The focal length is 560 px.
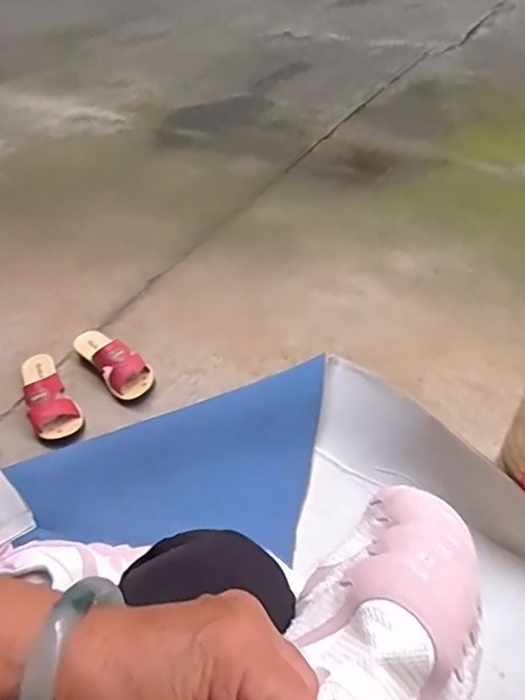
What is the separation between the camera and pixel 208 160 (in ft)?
5.793

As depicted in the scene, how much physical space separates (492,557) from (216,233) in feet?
3.315

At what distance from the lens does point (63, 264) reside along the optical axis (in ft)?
4.633

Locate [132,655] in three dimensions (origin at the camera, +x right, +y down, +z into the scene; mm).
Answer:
(-48, 113, 208)

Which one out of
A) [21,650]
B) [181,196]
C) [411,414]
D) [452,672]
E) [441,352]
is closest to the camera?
[21,650]

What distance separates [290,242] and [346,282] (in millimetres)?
192

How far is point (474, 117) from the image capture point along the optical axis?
185.0 centimetres

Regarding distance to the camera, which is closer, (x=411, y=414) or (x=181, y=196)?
(x=411, y=414)

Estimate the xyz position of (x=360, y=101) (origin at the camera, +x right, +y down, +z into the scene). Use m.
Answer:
(0.347, -0.881, 2.013)

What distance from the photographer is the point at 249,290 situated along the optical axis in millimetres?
1248

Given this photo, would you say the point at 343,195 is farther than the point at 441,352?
Yes

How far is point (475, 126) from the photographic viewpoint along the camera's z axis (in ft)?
6.038

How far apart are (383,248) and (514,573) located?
80.6 cm

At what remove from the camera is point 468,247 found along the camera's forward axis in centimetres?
135.0

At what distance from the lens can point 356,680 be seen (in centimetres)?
29.6

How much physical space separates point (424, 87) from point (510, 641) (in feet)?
6.213

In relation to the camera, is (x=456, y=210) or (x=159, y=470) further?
(x=456, y=210)

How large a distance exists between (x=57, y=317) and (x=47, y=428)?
0.315 m

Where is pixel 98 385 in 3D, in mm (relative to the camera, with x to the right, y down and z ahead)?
(-327, 70, 1125)

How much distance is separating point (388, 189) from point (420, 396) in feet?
2.568

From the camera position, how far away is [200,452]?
94.2 centimetres

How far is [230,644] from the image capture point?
20.8 centimetres

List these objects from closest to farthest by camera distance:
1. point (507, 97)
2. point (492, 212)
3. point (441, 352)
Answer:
1. point (441, 352)
2. point (492, 212)
3. point (507, 97)
